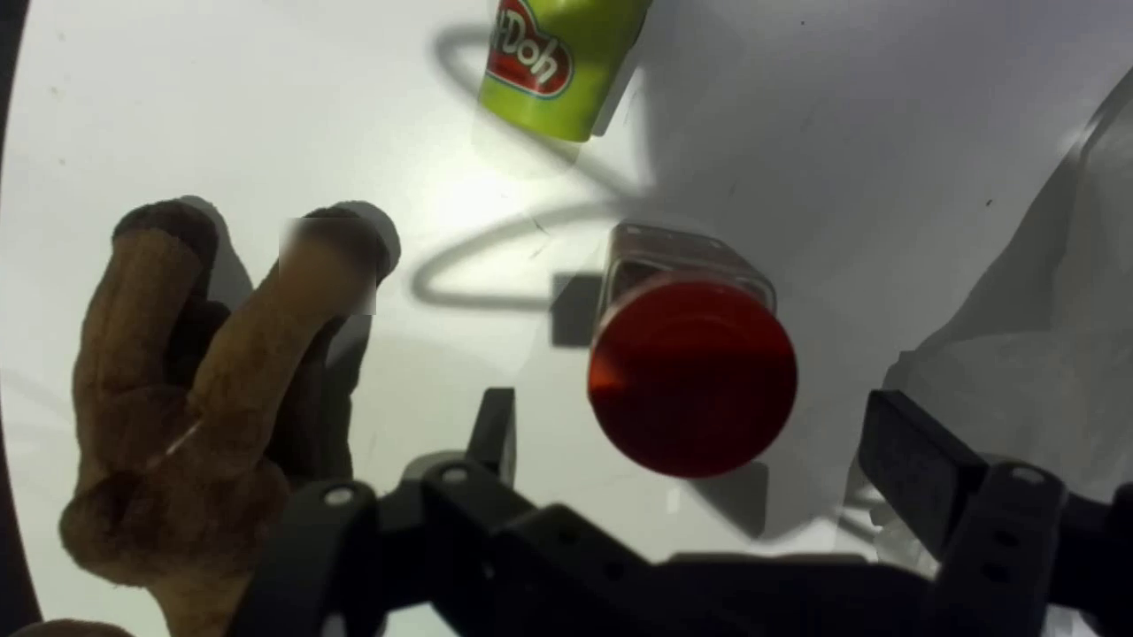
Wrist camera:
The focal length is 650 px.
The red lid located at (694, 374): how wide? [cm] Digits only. 4.2
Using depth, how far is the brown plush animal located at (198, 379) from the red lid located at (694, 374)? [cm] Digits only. 14.8
